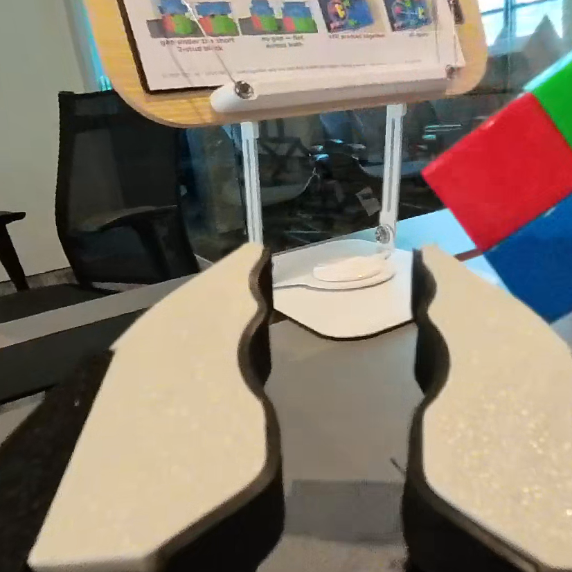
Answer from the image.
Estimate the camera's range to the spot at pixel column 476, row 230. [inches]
about 6.5 in
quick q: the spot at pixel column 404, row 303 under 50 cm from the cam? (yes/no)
yes
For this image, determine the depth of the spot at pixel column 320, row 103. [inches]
about 16.6 in
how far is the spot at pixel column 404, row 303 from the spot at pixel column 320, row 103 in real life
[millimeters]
about 165 mm
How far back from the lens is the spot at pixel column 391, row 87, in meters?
about 0.434 m
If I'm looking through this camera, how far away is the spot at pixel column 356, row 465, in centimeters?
about 25.1 cm
